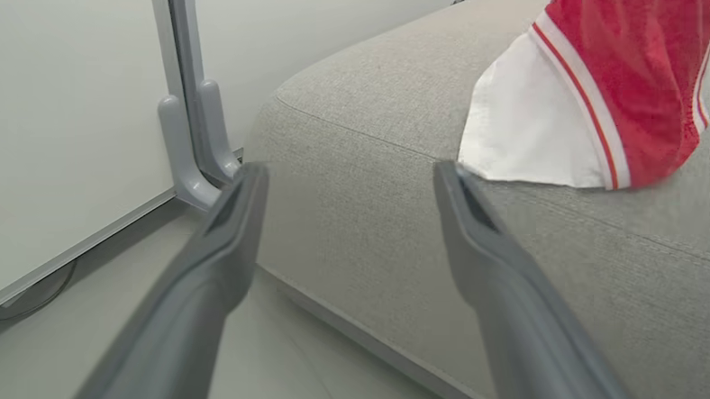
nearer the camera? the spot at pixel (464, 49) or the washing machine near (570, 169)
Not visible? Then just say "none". none
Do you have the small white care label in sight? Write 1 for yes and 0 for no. 0
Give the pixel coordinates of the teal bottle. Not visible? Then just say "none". none
